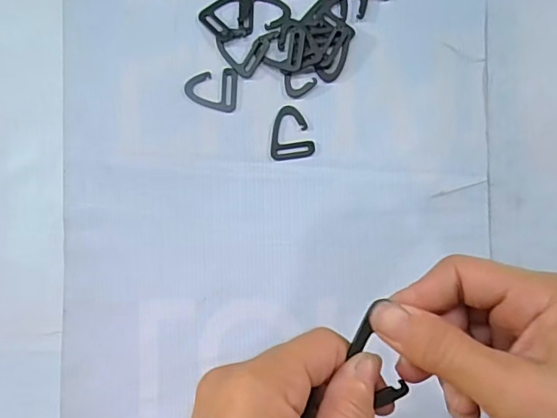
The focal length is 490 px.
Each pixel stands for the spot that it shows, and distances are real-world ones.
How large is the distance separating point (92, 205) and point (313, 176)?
0.189 m

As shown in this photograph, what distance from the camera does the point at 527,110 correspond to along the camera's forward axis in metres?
0.418

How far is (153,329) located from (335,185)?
193 millimetres

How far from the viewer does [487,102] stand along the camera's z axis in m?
0.416

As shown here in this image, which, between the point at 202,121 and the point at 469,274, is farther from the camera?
the point at 202,121

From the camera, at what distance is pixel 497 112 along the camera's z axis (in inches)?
16.36

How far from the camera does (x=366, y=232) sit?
0.412m

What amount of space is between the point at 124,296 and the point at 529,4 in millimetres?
411

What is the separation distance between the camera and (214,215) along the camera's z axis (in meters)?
0.414

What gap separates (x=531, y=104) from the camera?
16.48 inches

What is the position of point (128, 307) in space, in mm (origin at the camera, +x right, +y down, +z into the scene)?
(-125, 82, 402)

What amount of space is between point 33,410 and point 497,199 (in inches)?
16.55

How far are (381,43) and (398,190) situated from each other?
0.124m

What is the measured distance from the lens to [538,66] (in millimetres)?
417

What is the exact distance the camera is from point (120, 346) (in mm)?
401

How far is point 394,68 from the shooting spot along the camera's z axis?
417 millimetres

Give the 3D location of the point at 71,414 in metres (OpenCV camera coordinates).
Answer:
(-0.171, 0.170, 0.398)

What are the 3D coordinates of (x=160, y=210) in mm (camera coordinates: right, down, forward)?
(-100, 1, 414)

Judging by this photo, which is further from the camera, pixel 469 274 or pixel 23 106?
pixel 23 106

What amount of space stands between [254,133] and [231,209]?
6.7 centimetres
